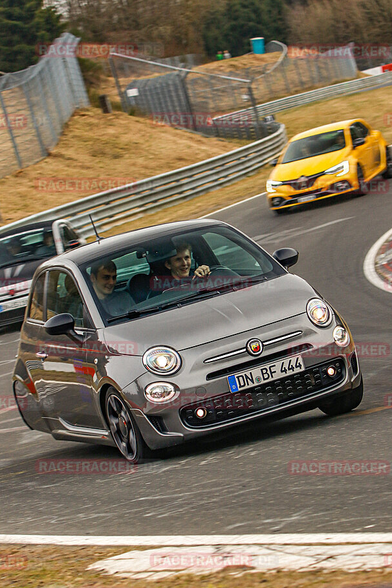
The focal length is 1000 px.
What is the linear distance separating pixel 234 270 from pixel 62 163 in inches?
1273

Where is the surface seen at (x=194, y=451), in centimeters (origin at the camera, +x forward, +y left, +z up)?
(673, 1, -106)

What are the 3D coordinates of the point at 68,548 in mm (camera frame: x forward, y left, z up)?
(4795, 613, -1220)

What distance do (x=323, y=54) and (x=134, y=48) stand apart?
16.2 m

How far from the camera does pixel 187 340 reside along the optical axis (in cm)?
637

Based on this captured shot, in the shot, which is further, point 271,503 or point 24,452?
point 24,452

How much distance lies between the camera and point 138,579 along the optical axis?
12.1 feet

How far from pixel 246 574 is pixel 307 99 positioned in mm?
63673

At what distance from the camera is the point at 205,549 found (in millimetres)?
3967

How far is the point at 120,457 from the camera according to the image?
7.19m

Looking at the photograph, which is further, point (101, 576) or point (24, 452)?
point (24, 452)

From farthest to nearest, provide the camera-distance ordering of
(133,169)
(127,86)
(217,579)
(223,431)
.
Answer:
(127,86)
(133,169)
(223,431)
(217,579)

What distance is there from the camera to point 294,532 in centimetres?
415

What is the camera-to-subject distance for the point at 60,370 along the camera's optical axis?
7.56m

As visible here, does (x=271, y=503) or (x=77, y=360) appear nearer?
(x=271, y=503)

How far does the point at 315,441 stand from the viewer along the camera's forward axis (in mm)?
6103

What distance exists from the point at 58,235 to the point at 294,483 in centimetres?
1238

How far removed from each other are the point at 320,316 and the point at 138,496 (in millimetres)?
1824

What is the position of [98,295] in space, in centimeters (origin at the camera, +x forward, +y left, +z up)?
(726, 71, -1)

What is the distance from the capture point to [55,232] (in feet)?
56.0

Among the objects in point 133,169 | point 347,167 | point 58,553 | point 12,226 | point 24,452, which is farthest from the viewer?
point 133,169

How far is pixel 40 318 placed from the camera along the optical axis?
817cm

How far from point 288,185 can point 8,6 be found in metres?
57.7
